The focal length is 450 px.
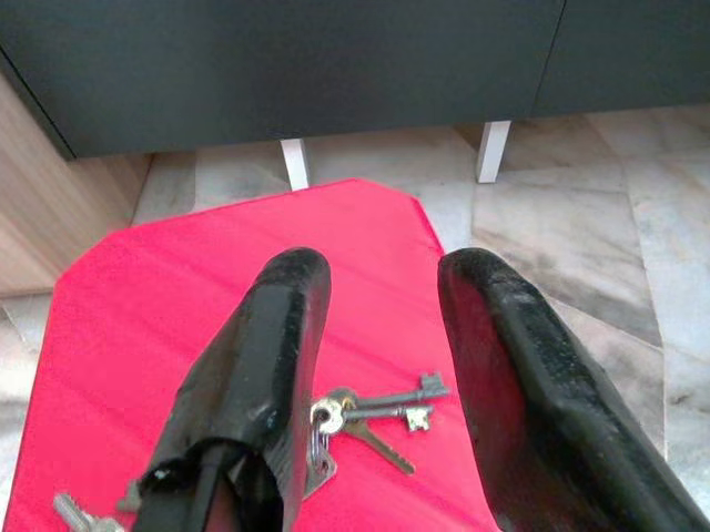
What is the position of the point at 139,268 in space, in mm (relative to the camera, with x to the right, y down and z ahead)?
(-146, 6, 303)

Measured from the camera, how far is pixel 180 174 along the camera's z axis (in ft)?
3.45

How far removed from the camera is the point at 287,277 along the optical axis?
0.08 metres

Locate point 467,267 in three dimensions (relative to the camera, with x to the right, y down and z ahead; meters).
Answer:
(0.022, 0.001, 0.086)

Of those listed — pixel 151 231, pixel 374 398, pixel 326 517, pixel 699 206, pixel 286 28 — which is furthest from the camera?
pixel 699 206

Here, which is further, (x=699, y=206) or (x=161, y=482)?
(x=699, y=206)

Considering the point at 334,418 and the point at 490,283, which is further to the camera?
the point at 334,418

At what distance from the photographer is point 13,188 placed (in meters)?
0.63

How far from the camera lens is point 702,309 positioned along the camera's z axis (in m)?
0.76

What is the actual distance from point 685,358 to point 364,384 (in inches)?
27.67

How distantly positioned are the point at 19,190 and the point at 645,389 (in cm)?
98.5

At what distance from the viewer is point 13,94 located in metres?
0.65

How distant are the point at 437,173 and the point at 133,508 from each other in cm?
90.5

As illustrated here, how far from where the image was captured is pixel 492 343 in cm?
6.7

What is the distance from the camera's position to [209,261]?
0.997 ft

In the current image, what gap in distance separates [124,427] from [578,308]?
29.32 inches

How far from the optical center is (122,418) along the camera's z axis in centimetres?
24.2

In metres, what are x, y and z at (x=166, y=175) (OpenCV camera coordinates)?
(-0.443, -0.201, 1.052)

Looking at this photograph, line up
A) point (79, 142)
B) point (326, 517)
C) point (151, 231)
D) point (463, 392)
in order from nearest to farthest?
point (463, 392), point (326, 517), point (151, 231), point (79, 142)

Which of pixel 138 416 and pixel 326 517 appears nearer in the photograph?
pixel 326 517

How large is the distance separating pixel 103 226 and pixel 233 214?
2.087 feet

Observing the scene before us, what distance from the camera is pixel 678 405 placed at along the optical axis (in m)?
0.67

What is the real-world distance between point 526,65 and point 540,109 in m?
0.09
